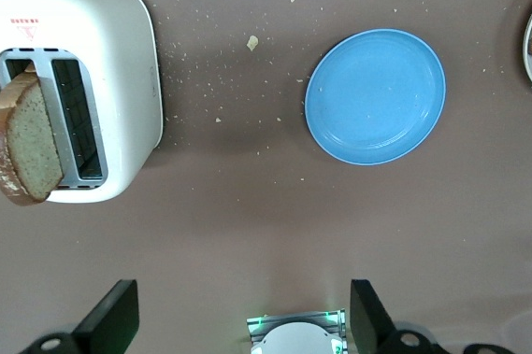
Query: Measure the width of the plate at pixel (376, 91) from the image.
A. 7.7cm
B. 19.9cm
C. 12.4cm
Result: B
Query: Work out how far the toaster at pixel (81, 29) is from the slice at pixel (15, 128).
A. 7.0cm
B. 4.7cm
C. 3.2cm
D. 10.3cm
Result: D
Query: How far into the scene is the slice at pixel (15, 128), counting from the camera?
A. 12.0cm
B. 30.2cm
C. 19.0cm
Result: B
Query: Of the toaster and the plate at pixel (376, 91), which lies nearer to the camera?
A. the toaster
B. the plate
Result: A
